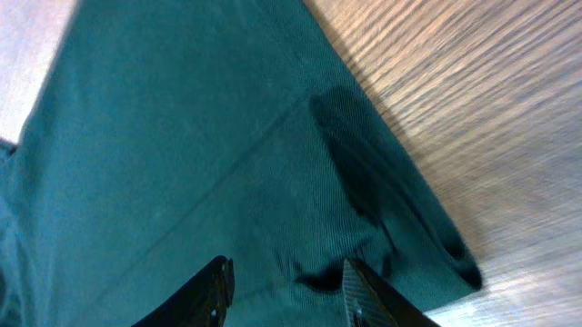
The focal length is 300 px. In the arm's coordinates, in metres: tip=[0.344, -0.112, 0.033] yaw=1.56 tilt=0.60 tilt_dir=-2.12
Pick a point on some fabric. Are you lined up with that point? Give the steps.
Fabric: at (211, 149)
Going straight down, the gripper lands at: (340, 227)
Error right in the image ≈ -0.079 m
Error up in the image ≈ 0.032 m
Image right, in the arm's axes = (cos(yaw), sin(yaw)) = (cos(1.56), sin(1.56)) = (0.011, 1.000)
Image up, in the arm's axes = (-sin(yaw), cos(yaw)) = (-1.000, 0.011)
Move = error right * image right + error up * image up = -0.079 * (0.011, 1.000) + 0.032 * (-1.000, 0.011) = (-0.033, -0.079) m
New position = tip + move = (0.344, -0.112) + (-0.033, -0.079) = (0.311, -0.191) m
Distance to move = sqrt((-0.033)^2 + (-0.079)^2) = 0.086 m
Lined up (within 0.02 m)? 0.086 >= 0.02, so no
